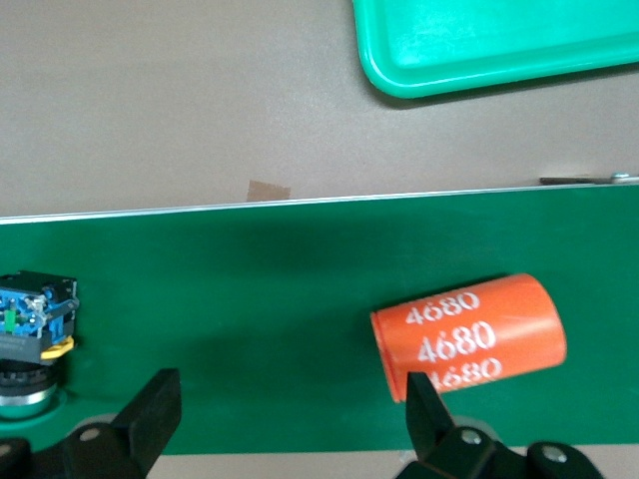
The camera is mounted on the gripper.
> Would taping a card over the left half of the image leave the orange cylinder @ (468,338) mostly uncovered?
yes
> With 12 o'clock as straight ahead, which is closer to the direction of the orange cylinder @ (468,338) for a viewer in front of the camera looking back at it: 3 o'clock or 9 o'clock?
9 o'clock
